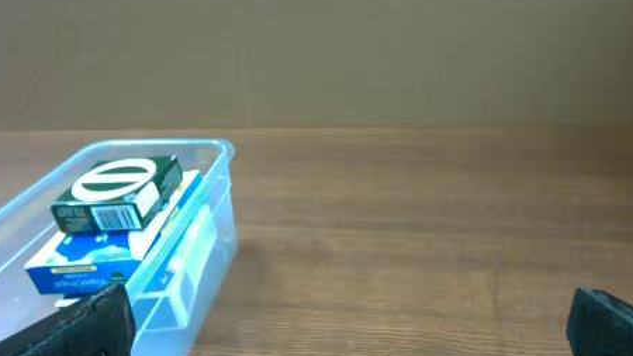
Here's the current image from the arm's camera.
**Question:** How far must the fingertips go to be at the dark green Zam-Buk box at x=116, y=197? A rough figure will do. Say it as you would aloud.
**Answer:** Twenty-seven centimetres

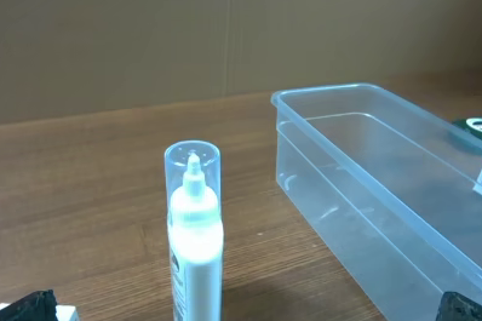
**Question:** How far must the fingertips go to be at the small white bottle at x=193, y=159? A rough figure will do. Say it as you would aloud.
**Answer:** Twelve centimetres

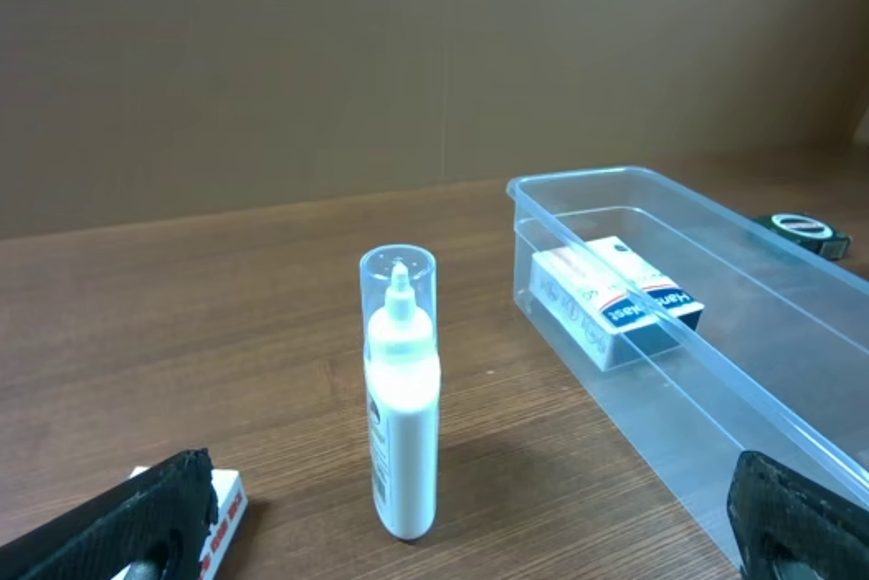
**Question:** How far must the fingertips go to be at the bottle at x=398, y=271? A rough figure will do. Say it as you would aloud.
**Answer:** Twelve centimetres

